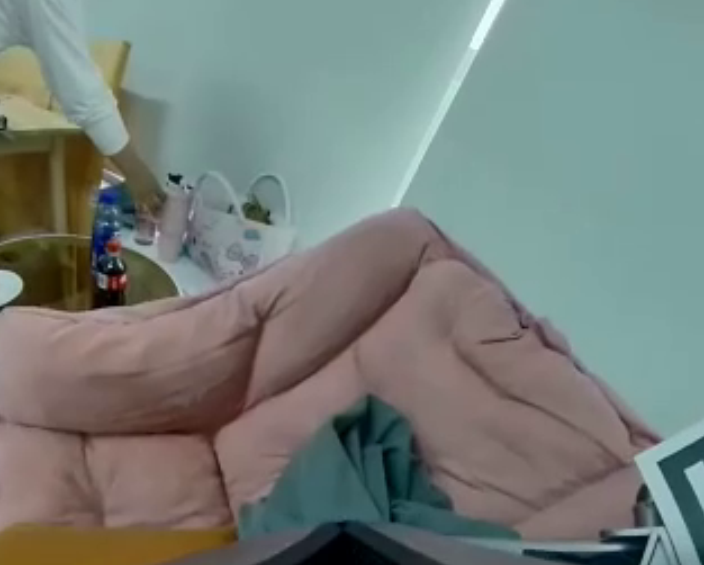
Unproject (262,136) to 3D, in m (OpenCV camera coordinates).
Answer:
(-0.254, -0.434, 0.975)

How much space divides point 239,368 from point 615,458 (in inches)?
19.77

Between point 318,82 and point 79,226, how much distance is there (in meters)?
0.883

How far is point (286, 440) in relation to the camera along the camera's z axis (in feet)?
1.525

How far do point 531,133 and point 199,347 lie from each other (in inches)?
30.74

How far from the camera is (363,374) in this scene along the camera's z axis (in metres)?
0.493

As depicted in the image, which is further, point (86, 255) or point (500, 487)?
point (86, 255)

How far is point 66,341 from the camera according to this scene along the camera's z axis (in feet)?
1.190

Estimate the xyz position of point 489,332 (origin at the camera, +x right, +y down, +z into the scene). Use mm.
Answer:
(171, 57, 407)

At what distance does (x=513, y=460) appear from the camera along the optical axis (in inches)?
12.50

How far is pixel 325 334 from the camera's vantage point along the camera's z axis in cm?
51.3

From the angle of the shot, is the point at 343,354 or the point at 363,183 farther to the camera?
the point at 363,183

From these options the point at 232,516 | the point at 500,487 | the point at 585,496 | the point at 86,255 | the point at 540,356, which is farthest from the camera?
the point at 86,255

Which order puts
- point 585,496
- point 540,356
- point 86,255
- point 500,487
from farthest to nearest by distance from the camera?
point 86,255
point 540,356
point 500,487
point 585,496

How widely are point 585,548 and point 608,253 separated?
77.7cm

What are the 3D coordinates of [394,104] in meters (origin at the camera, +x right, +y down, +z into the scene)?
(0.105, -0.437, 0.822)

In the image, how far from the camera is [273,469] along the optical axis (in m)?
0.441

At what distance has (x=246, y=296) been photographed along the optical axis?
1.683ft

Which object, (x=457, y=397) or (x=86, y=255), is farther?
(x=86, y=255)

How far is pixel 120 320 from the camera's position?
0.430m

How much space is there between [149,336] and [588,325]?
2.961ft

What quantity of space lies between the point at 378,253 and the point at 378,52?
0.586 metres

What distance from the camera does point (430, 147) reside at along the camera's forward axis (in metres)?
0.793
